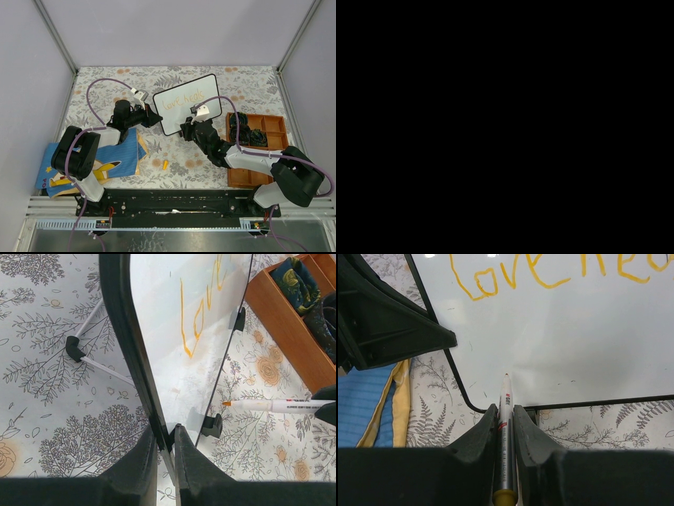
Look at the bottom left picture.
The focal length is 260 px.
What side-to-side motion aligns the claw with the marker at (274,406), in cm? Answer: Right 7.6 centimetres.
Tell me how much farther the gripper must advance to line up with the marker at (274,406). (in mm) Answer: 31 millimetres.
